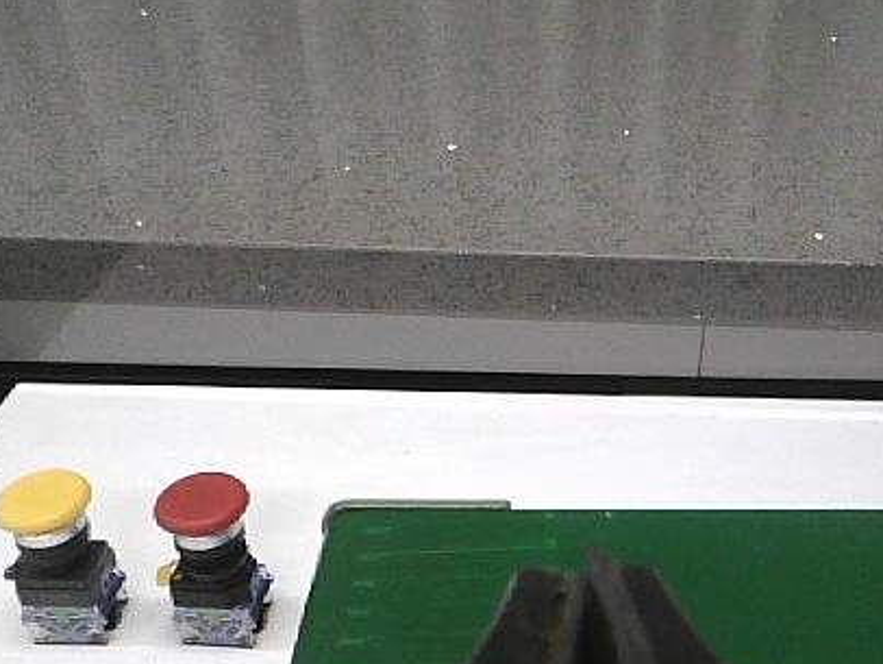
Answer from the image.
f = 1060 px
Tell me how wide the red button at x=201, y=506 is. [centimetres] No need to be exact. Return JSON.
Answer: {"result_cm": 4}
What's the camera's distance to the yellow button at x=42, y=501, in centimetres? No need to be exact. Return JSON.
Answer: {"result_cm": 45}
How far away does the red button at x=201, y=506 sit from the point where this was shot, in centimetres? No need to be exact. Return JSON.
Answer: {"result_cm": 45}
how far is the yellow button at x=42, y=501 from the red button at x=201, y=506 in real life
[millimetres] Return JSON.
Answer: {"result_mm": 66}
